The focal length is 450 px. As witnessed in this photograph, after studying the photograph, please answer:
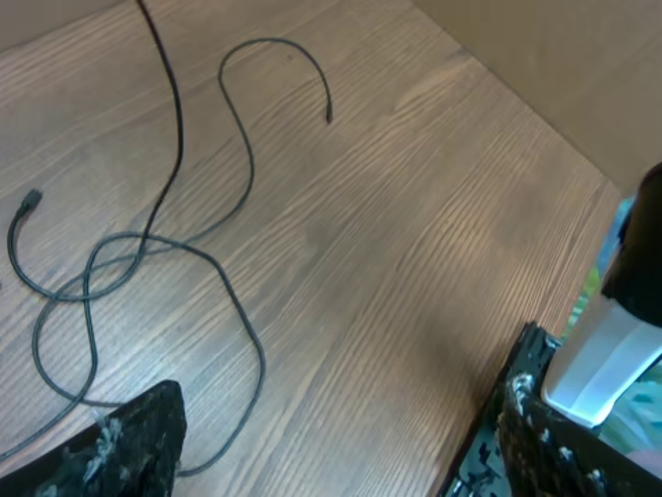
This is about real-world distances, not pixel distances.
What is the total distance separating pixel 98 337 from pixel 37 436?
10.1cm

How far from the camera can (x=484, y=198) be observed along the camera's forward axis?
0.720 metres

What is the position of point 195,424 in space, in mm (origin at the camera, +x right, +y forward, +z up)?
(-140, 468, -182)

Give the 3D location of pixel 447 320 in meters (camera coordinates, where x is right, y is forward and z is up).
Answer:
(0.160, 0.610, -0.100)

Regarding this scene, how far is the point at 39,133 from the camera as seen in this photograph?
53.6 centimetres

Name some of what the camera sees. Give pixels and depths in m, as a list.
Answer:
- small plug (28, 202): 0.500 m

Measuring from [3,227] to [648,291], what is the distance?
582 millimetres

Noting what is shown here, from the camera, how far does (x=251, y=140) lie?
2.046ft

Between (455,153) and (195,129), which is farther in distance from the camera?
(455,153)

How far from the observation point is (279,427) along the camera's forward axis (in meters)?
0.492

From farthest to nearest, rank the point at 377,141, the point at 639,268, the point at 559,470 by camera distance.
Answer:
the point at 377,141 → the point at 639,268 → the point at 559,470

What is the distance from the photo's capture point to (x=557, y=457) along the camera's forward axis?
0.072 m

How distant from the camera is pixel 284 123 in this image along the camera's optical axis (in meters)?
0.652

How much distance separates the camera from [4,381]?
1.422ft

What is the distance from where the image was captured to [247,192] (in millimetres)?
591

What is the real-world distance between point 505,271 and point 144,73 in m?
0.589

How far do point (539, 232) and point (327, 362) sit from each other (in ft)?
1.423

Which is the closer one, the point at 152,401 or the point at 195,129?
the point at 152,401
